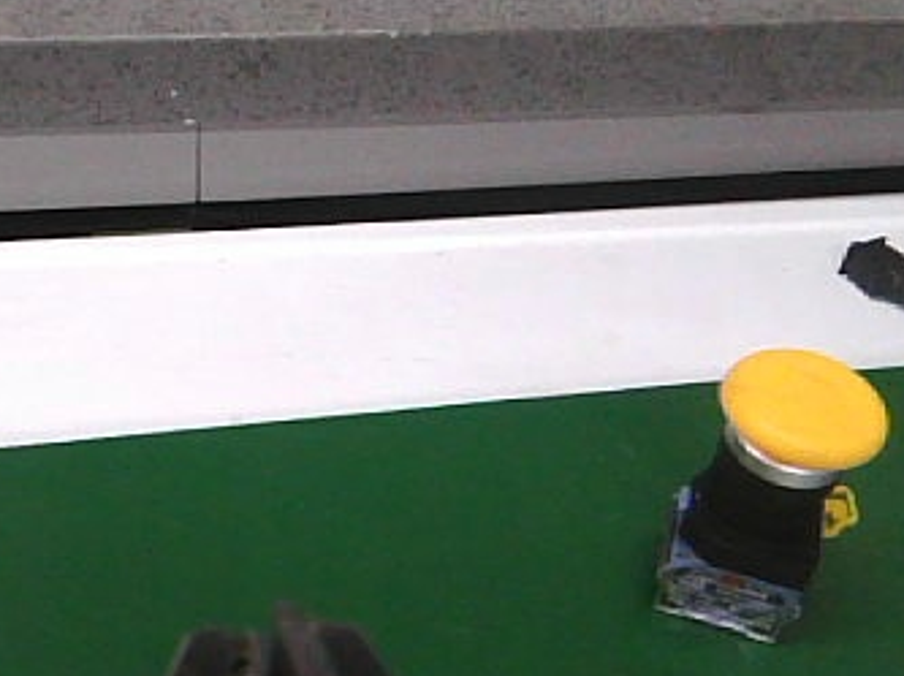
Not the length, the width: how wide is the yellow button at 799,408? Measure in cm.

The yellow button at 799,408 is approximately 3.8 centimetres in width.

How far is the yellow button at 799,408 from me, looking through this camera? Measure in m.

Along the camera's viewing axis, the yellow button at 799,408 is 0.330 metres out.

